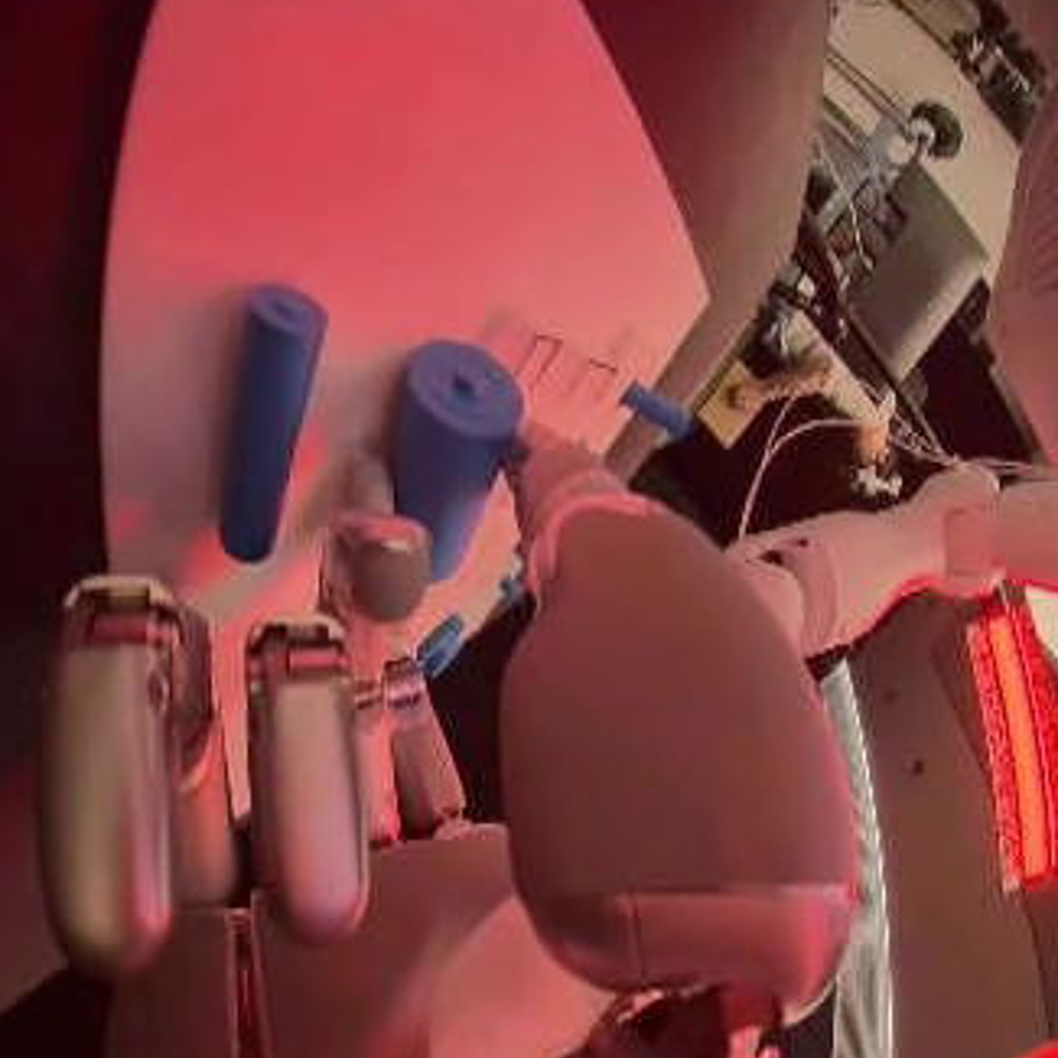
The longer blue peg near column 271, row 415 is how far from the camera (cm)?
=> 7.0 centimetres.
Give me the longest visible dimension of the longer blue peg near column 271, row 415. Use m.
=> 0.048 metres.
